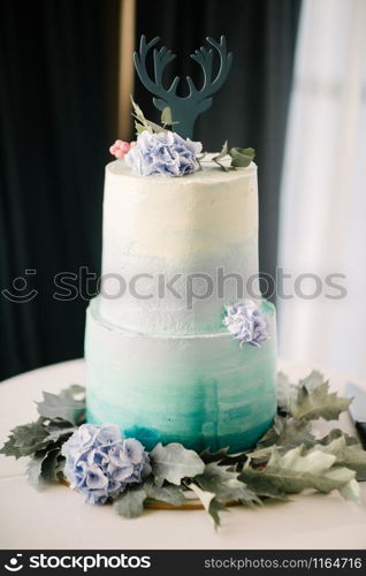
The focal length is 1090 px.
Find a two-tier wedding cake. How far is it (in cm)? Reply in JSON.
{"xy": [182, 290], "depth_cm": 114.6}
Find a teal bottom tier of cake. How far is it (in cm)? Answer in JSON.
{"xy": [180, 386], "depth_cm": 114.8}
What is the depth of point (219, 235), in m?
1.147
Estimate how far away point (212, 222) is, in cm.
113.9
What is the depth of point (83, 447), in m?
1.118
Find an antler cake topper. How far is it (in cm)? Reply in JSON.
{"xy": [195, 95], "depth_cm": 119.1}
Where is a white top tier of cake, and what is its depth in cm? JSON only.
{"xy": [178, 248], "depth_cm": 113.7}
